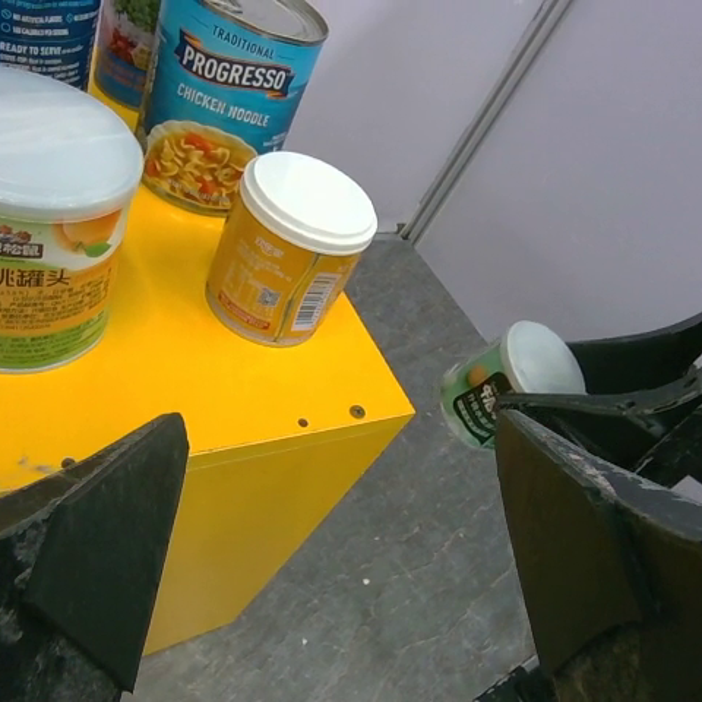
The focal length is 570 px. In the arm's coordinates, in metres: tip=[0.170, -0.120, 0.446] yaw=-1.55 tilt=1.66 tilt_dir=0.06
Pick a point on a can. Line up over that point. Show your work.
Can: pixel (231, 65)
Spot straight below the gripper: (231, 568)
Error right in the picture: about -0.057 m
Error up in the picture: about 0.202 m
Picture right, in the arm's axes = (cos(yaw), sin(yaw)) = (cos(-1.55), sin(-1.55)) = (0.021, -1.000)
Picture up, in the arm's axes = (-sin(yaw), cos(yaw)) = (1.000, 0.021)
Move = error right * picture right + error up * picture up = -0.057 * (0.021, -1.000) + 0.202 * (1.000, 0.021) = (0.201, 0.061) m
Target = tip + move = (0.170, -0.120) + (0.201, 0.061) = (0.371, -0.059) m
Length of the move = sqrt(0.201^2 + 0.061^2) = 0.210 m
Lined up before the move (within 0.02 m)? 0.210 >= 0.02, so no
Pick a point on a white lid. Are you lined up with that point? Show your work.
White lid: pixel (300, 196)
Spot straight below the gripper: (231, 568)
Error right in the picture: about -0.011 m (measured parallel to the ground, though from here the point appears right of the landing spot)
Error up in the picture: about 0.137 m
Picture right, in the arm's axes = (cos(yaw), sin(yaw)) = (cos(-1.55), sin(-1.55)) = (0.021, -1.000)
Picture up, in the arm's axes = (-sin(yaw), cos(yaw)) = (1.000, 0.021)
Move = error right * picture right + error up * picture up = -0.011 * (0.021, -1.000) + 0.137 * (1.000, 0.021) = (0.137, 0.014) m
Target = tip + move = (0.170, -0.120) + (0.137, 0.014) = (0.307, -0.106) m
Length of the move = sqrt(0.137^2 + 0.014^2) = 0.138 m
Lined up (within 0.02 m)? 0.138 >= 0.02, so no
